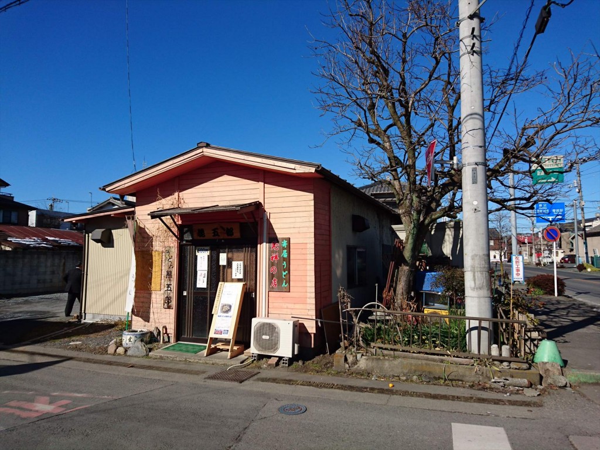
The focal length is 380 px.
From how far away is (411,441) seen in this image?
175 inches

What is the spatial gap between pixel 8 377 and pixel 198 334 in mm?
3715

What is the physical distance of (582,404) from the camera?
552 centimetres

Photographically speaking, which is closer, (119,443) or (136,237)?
(119,443)

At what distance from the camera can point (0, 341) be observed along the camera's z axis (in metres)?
10.4

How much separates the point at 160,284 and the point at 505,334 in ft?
25.8

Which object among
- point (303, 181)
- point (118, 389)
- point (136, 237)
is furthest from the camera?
point (136, 237)

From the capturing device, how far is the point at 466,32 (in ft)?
24.1

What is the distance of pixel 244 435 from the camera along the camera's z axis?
4664 millimetres

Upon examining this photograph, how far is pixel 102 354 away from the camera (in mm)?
9062

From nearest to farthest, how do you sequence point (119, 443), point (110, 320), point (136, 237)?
point (119, 443)
point (136, 237)
point (110, 320)

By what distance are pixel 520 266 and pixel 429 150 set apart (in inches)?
439

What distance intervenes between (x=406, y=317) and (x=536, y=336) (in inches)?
97.3

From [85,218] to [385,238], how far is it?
10.9 metres

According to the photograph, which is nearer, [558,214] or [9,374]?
[9,374]

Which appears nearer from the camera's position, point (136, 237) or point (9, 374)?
point (9, 374)

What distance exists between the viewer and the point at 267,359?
803 cm

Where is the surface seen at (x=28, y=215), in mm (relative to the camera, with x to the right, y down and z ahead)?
(-25869, -865, 36562)

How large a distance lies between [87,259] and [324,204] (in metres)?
8.93

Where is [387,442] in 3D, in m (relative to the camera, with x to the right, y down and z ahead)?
(1.01, 2.51, 4.43)

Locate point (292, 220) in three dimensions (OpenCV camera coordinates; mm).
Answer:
(-176, -98, 8523)

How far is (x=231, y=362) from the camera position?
8.02 m

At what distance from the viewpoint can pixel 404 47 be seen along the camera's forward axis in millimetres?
9836
